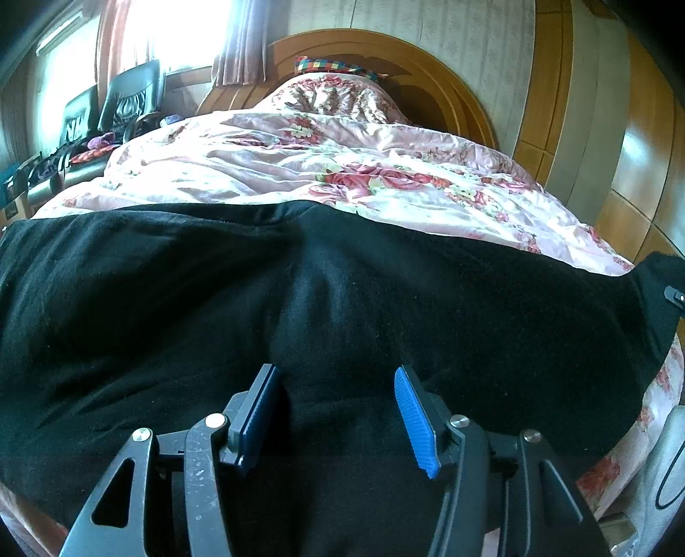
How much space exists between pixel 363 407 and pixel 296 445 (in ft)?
0.11

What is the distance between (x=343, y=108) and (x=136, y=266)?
4.111 ft

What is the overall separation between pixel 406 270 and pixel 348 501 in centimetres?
12.8

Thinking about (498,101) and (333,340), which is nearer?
(333,340)

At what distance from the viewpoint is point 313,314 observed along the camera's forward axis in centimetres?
13.5

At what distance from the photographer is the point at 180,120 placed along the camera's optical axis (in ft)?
3.97

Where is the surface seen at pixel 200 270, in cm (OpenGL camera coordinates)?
(-7.8, 1.7, -13.6)

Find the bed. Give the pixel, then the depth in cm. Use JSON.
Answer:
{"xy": [299, 171], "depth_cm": 33.9}

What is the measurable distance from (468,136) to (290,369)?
2078 millimetres

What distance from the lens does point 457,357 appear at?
12.4cm

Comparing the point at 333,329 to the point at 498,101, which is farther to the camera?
the point at 498,101

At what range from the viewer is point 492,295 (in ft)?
0.48

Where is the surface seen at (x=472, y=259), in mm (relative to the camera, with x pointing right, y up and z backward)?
(92, 27, -161)

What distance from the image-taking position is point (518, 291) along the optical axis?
149 mm

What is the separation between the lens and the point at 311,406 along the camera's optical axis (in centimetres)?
10.3

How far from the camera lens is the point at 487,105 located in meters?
1.32

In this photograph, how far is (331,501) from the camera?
0.08 metres

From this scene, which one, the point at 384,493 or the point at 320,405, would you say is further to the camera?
the point at 320,405
